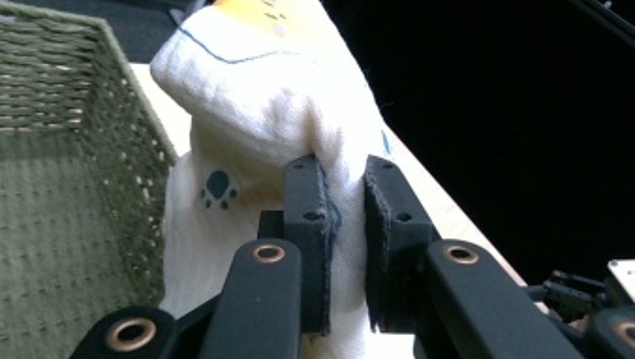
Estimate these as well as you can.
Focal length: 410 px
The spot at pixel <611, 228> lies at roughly 47.5 in from the camera.
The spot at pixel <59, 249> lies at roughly 11.0 in from the camera.
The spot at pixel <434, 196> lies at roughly 25.6 in from the camera.
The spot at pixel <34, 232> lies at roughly 10.9 in from the camera.
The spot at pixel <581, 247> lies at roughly 49.4 in from the camera.
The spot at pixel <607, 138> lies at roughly 46.9 in from the camera.
